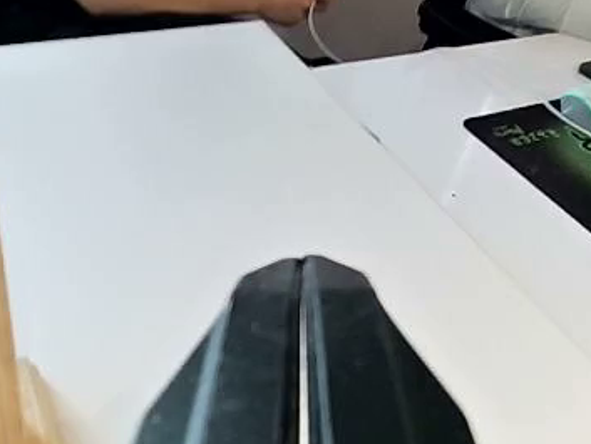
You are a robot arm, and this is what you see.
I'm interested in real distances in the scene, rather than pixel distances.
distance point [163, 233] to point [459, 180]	29 centimetres
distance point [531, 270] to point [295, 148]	24 centimetres
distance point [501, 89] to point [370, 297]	65 centimetres
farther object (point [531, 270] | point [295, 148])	point [295, 148]
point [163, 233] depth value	41 centimetres
